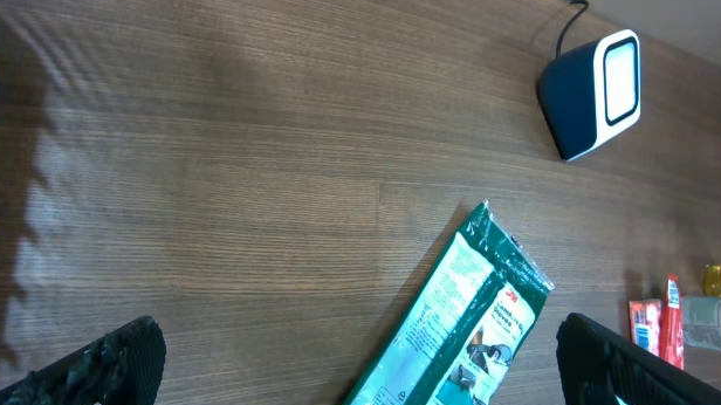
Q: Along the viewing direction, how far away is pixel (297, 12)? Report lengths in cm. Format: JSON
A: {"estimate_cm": 34.4}
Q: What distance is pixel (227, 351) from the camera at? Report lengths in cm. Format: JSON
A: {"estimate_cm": 28.0}
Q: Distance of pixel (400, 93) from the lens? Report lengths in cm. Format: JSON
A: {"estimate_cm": 37.7}
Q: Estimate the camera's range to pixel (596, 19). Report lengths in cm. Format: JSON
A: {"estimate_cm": 53.4}
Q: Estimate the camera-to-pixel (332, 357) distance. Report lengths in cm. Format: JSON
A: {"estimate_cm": 31.1}
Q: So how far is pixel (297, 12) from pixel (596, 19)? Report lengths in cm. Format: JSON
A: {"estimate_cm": 44.4}
